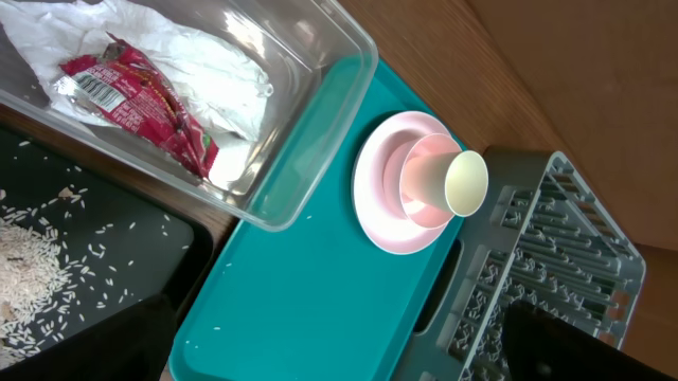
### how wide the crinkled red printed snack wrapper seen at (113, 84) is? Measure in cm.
Looks like 5.1 cm.

